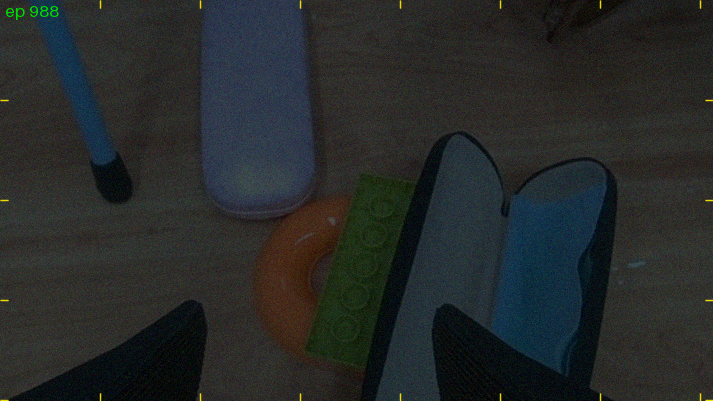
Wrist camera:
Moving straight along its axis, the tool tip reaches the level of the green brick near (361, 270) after 3.7 inches.
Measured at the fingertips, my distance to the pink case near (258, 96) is 7.9 inches.
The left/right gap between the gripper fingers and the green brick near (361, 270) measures 0.8 inches right.
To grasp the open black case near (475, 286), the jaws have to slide right.
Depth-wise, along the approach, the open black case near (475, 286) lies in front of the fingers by 3.4 inches.
